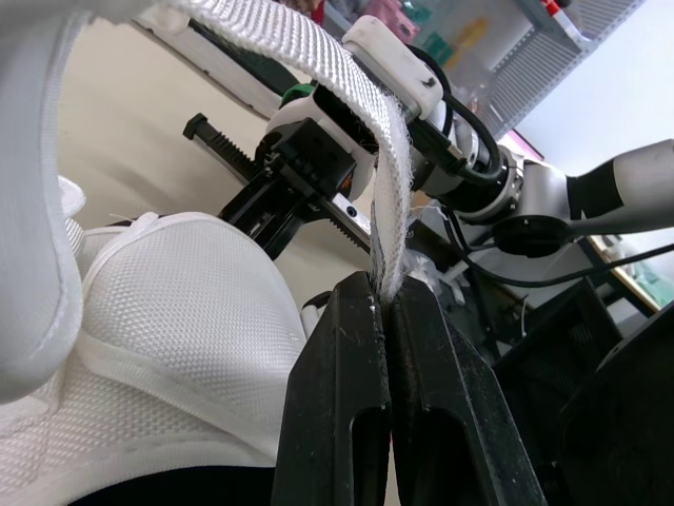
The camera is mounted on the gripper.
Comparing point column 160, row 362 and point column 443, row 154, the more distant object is point column 443, row 154.
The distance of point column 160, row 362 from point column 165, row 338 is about 0.005 m.
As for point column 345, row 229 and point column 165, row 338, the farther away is point column 345, row 229.
